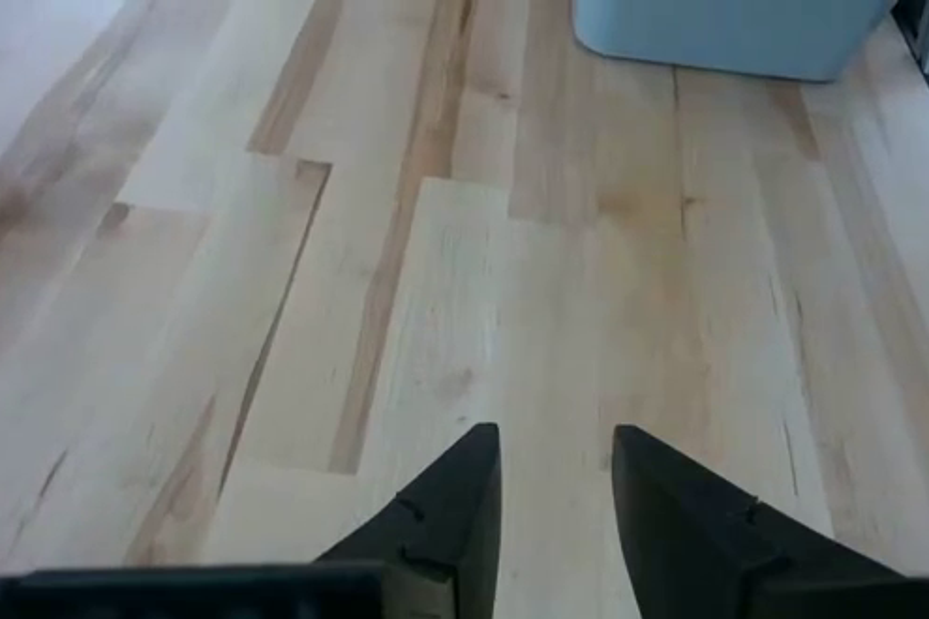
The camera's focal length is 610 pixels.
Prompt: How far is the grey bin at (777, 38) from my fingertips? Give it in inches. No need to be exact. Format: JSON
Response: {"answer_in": 14}

